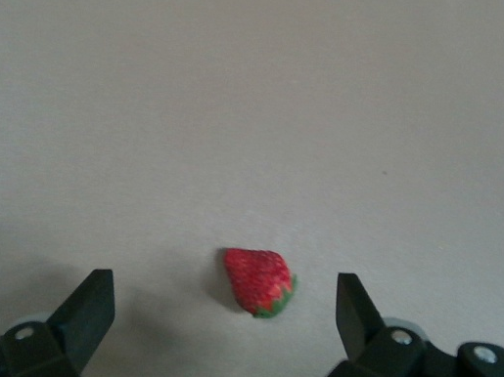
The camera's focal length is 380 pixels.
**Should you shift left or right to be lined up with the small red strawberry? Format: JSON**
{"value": "right"}

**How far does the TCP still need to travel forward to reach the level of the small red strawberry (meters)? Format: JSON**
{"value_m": 0.010}

